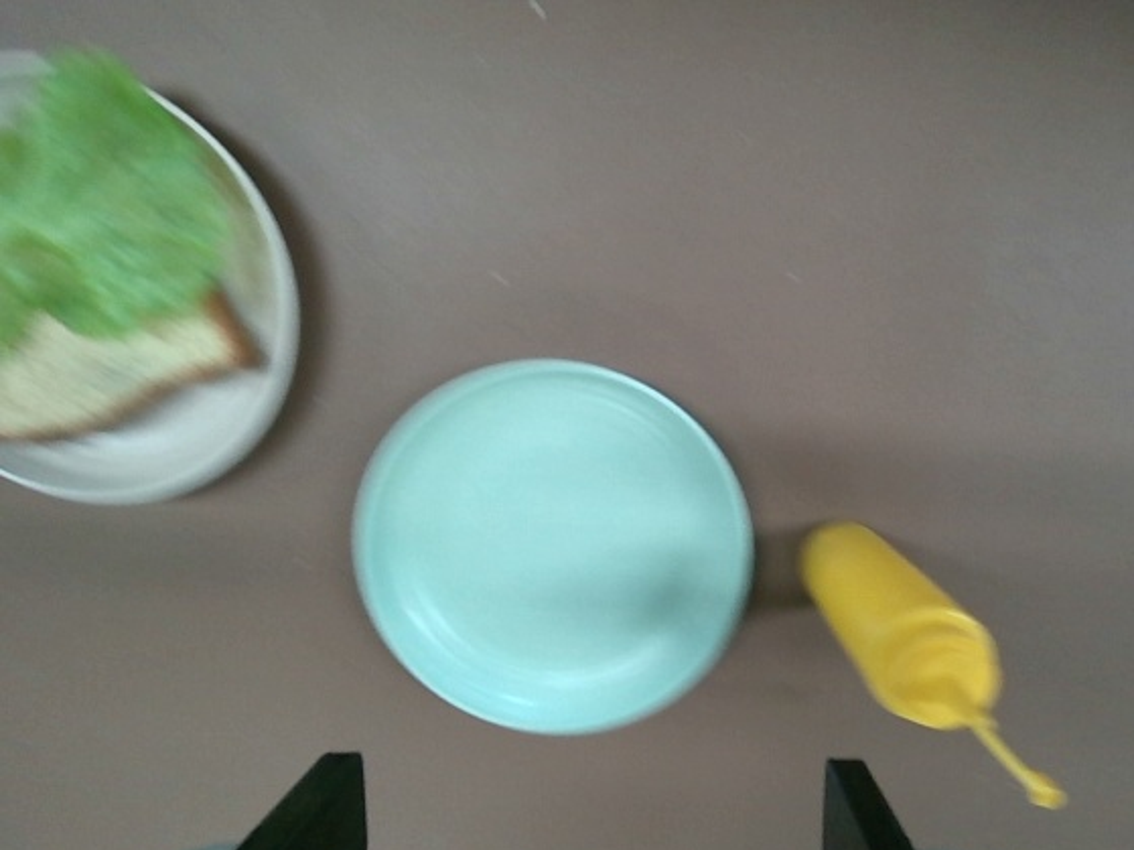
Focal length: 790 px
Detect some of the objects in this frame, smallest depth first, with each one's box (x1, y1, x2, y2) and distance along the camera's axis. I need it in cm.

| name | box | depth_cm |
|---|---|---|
| yellow squeeze bottle | [801, 521, 1067, 809] | 28.7 |
| green lettuce | [0, 53, 229, 351] | 34.4 |
| bread slice | [0, 292, 260, 440] | 37.2 |
| white plate | [0, 53, 298, 503] | 39.5 |
| light blue plate | [353, 359, 753, 734] | 42.1 |

